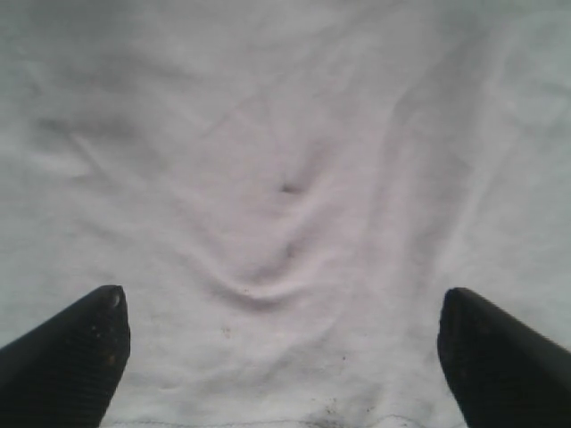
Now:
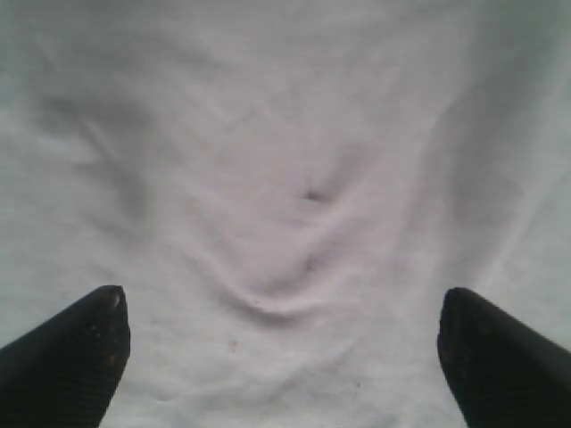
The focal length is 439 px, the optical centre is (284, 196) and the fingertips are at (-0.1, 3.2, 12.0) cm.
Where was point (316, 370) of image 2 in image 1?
[304, 348]
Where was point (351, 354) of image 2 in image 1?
[334, 330]
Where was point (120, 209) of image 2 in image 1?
[113, 216]
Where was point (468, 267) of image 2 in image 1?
[432, 242]
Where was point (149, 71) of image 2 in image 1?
[130, 87]
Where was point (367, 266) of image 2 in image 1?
[342, 249]
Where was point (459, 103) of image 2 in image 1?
[410, 95]
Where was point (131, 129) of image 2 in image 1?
[118, 141]
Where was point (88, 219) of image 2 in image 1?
[84, 227]
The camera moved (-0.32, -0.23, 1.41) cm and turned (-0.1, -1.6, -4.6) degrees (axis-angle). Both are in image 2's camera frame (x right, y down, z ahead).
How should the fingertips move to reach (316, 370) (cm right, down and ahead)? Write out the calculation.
In image 1: (304, 348)
Lens distortion: small
With the camera's turn undone = (304, 348) rotated by (0.1, 1.6, 4.6) degrees = (304, 349)
Shift in y = 349 - 370 = -21 px
Pixels from centre = 349 - 196 = 153 px
Depth = (focal length * move down - pixels from centre * move ahead) / shift = (439 * (-0.23) - 153 * 1.41) / (-21) = (-100.97 - 215.73) / (-21) = -316.7 / (-21) = 15.1 cm
Right of the camera = (x - centre x) * depth / focal length = (316 - 284) * 15.1 / 439 = 1.1 cm
Down from the camera = (y - centre y) * depth / focal length = (370 - 196) * 15.1 / 439 = 6.0 cm
Offset = (right, down, depth) - fingertips = (1.1, 6.0, 15.1) - (-0.1, 3.2, 12.0) = (1.2, 2.8, 3.1) cm
If I closed now, would that point be between the fingertips? no
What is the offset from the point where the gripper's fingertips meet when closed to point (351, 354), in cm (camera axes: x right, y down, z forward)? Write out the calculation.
In image 1: (334, 330)
Lens distortion: small
With the camera's turn undone = (334, 330) rotated by (0.1, 1.6, 4.6) degrees = (335, 334)
Shift in y = 334 - 354 = -20 px
Pixels from centre = 334 - 196 = 138 px
Depth = (focal length * move down - pixels from centre * move ahead) / shift = (439 * (-0.23) - 138 * 1.41) / (-20) = (-100.97 - 194.58) / (-20) = -295.55 / (-20) = 14.8 cm
Right of the camera = (x - centre x) * depth / focal length = (351 - 284) * 14.8 / 439 = 2.3 cm
Down from the camera = (y - centre y) * depth / focal length = (354 - 196) * 14.8 / 439 = 5.3 cm
Offset = (right, down, depth) - fingertips = (2.3, 5.3, 14.8) - (-0.1, 3.2, 12.0) = (2.4, 2.1, 2.8) cm
If I closed now, would that point be between the fingertips? no
